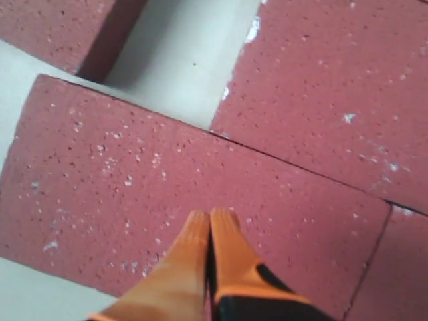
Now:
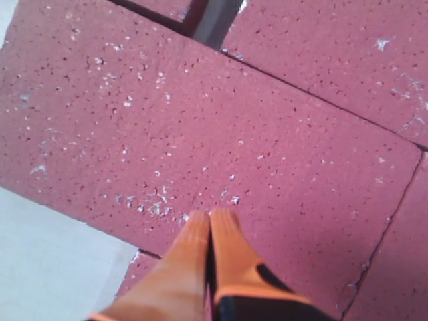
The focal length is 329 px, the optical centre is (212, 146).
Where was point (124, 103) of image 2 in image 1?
[125, 183]
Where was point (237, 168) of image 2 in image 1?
hidden
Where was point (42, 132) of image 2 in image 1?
[52, 213]
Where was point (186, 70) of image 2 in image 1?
[179, 150]
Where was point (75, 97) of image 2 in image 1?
[81, 181]
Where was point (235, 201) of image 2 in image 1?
hidden
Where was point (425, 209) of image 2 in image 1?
[395, 256]
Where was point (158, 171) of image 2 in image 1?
[159, 239]
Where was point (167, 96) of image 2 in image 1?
[163, 174]
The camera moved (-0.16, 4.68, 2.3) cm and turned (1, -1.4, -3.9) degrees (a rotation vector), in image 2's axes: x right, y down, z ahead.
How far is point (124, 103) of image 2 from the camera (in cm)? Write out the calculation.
In image 1: (125, 183)
Lens distortion: small
With the camera's turn undone = (125, 183) rotated by (-1, 1.4, 3.9) degrees = (131, 183)
Parallax in y = 183 - 103 = 80 px
Pixels from centre = 183 - 146 = 37 px
Depth = (focal length * move down - pixels from centre * move ahead) / parallax = (329 * 4.68 - 37 * 2.3) / 80 = (1539.72 - 85.1) / 80 = 1454.62 / 80 = 18.2 cm
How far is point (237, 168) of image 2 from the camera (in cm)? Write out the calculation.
In image 1: hidden, so can't triangulate
Depth by eye: about 18.6 cm
